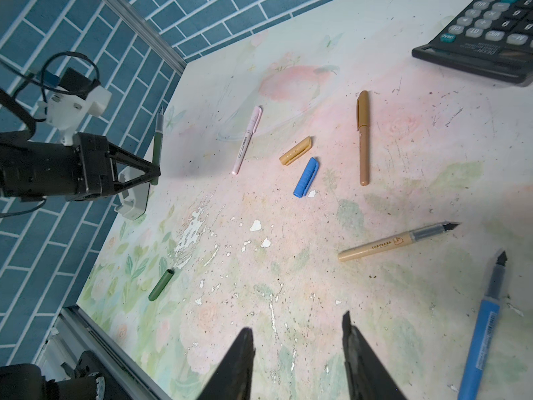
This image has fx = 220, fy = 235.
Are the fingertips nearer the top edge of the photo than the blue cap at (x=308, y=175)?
no
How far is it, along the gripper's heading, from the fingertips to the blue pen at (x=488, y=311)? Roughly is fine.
66 mm
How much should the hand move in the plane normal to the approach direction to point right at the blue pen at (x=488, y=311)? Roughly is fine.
right by 160 mm, then down by 65 mm
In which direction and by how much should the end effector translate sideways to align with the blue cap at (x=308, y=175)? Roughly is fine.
right by 23 mm
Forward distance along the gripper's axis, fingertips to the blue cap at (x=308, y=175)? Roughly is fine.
246 mm
